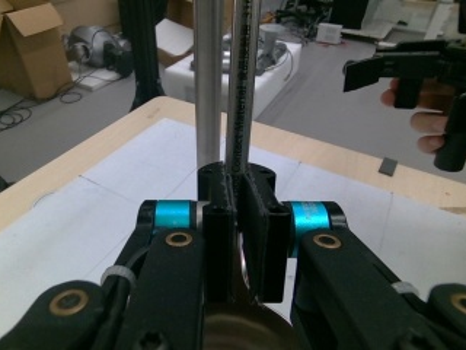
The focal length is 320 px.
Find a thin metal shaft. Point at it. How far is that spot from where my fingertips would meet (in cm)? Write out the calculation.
Where the fingertips would meet: at (229, 196), depth ≈ 11.4 cm
Thin metal shaft: at (206, 21), depth ≈ 19.0 cm
Forward = object depth - fingertip depth = 19.0 - 11.4 = 7.6 cm
Right of the fingertips ≈ -0.8 cm
Down from the fingertips ≈ -10.0 cm
Total distance = √(forward² + right² + down²) = √(7.6² + (-0.8)² + (-10.0)²) = 12.6 cm
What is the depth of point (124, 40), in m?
2.573
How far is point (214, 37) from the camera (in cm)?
19.7
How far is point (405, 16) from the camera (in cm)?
338.9
